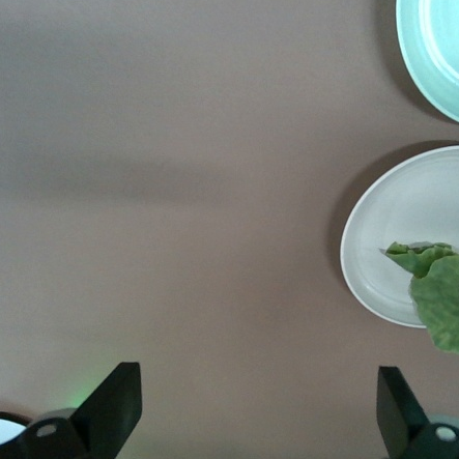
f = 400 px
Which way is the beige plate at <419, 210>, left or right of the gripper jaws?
Right
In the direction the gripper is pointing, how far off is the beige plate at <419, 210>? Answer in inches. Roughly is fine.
9 inches
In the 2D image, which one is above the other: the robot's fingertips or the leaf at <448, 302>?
The leaf at <448, 302>
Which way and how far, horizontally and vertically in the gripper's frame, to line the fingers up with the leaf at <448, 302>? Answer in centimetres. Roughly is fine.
Right: 17 centimetres; down: 3 centimetres
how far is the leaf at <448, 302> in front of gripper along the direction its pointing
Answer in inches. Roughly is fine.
9 inches
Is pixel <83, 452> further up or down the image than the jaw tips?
Down
